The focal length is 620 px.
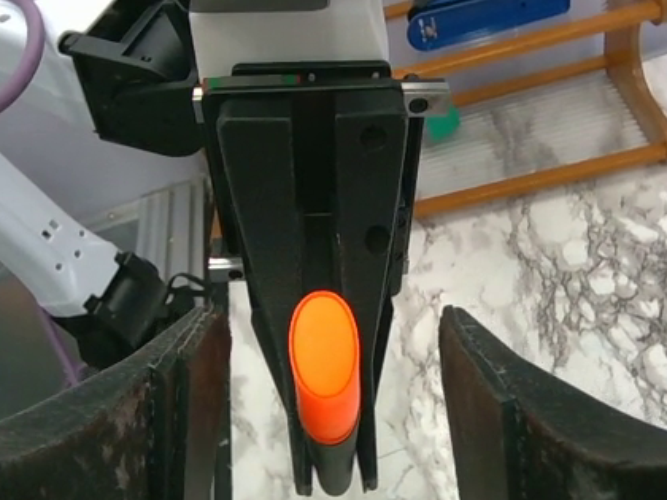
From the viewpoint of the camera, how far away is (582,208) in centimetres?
61.5

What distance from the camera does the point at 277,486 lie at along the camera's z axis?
1.716 ft

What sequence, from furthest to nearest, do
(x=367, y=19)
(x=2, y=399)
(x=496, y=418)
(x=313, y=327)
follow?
(x=2, y=399), (x=367, y=19), (x=313, y=327), (x=496, y=418)

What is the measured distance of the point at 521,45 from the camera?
557 mm

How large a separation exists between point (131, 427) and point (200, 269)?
0.649 metres

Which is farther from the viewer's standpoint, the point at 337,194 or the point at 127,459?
the point at 337,194

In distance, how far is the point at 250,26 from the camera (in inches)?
7.22

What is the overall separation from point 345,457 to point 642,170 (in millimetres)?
557

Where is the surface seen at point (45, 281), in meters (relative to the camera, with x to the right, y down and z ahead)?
(-0.225, 0.025, 0.493)

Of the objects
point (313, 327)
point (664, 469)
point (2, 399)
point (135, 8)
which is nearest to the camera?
point (664, 469)

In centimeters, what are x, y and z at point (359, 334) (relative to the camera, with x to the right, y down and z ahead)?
(0.8, 2.6, 19.5)

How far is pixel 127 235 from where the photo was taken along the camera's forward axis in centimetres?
80.7

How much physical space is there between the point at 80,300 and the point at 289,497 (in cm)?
23.3

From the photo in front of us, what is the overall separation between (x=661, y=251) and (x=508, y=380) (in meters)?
0.536

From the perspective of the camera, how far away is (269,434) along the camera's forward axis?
1.827ft

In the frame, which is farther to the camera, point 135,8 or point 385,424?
point 385,424

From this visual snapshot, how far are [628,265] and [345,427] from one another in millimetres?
484

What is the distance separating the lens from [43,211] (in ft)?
1.592

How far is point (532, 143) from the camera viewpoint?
0.693 m

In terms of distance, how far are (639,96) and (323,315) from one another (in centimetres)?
63.8

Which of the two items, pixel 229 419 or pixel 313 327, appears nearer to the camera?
pixel 313 327

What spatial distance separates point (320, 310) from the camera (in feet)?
0.462

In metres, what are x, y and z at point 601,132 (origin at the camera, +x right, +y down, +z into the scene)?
(0.296, -0.130, 0.673)
